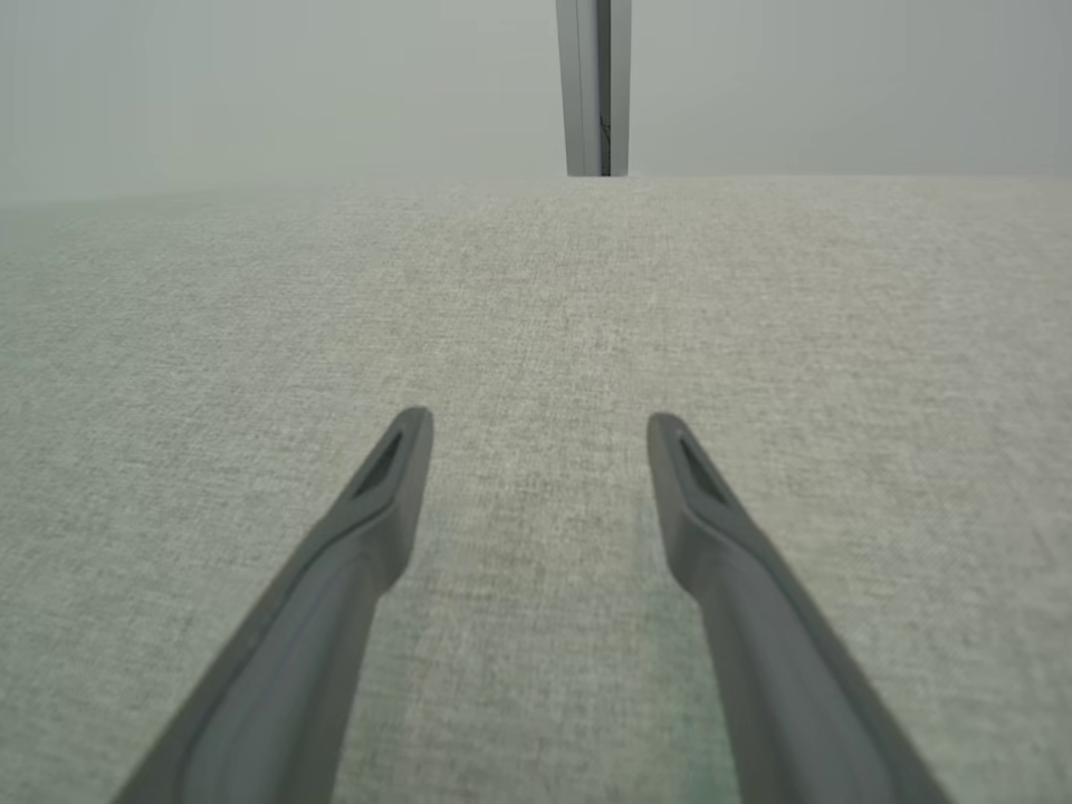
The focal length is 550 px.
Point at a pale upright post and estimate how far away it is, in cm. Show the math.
Pixel: (593, 88)
Endpoints: (561, 88), (629, 88)
Size in the image = 629 - 561 = 68 px
True size ~ 6.4 cm
Distance from the camera = focal length * true size / size in the image = 550 * 6.4 / 68 = 51.8 cm
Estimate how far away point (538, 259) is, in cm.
20.4
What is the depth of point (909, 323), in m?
0.158
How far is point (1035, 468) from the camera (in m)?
0.117
